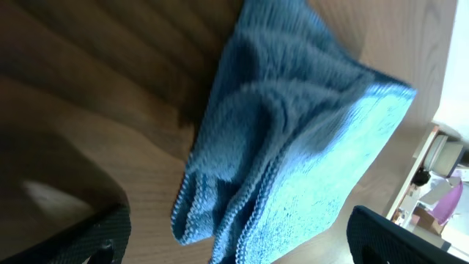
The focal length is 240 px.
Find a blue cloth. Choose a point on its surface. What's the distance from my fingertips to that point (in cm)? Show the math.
Where the fingertips would meet: pixel (234, 216), depth ≈ 9.5 cm
Blue cloth: pixel (305, 112), depth ≈ 9.1 cm
Forward = object depth - fingertip depth = 9.1 - 9.5 = -0.4 cm
Right of the fingertips ≈ 2.7 cm
Down from the fingertips ≈ -4.1 cm
Distance = √(forward² + right² + down²) = √((-0.4)² + 2.7² + (-4.1)²) = 4.9 cm
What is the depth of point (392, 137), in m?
0.435
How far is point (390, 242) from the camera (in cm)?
6.8
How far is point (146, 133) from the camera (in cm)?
9.3
